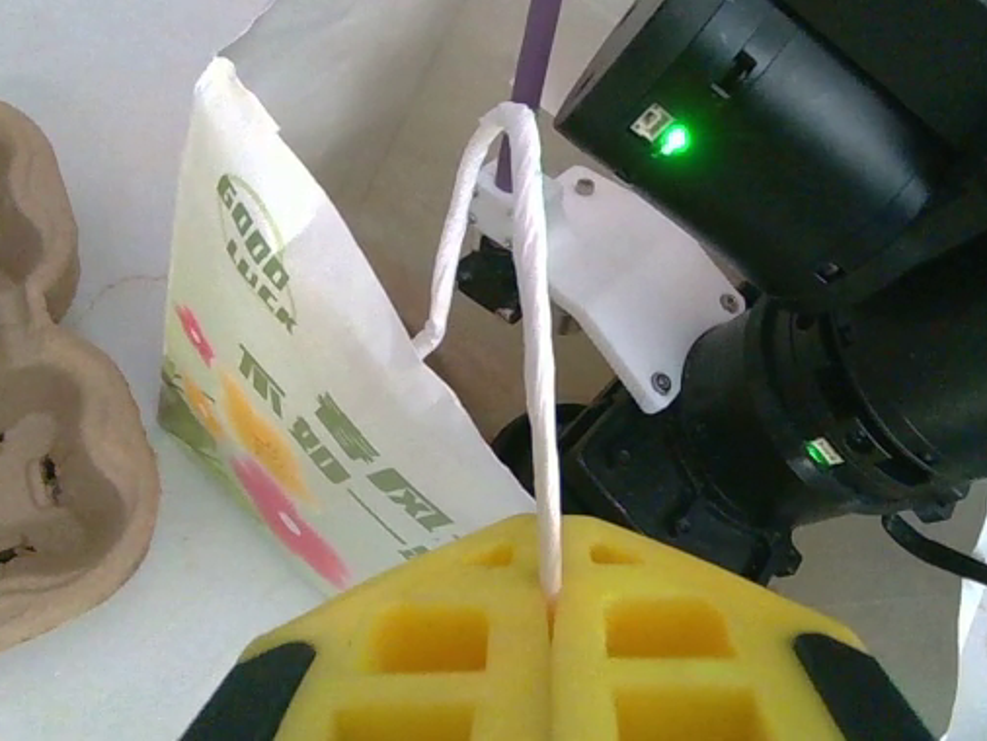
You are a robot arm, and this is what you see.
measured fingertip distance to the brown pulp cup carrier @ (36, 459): 0.287 m
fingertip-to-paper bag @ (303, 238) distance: 0.094 m
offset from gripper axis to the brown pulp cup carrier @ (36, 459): 0.200 m to the left / 0.123 m down
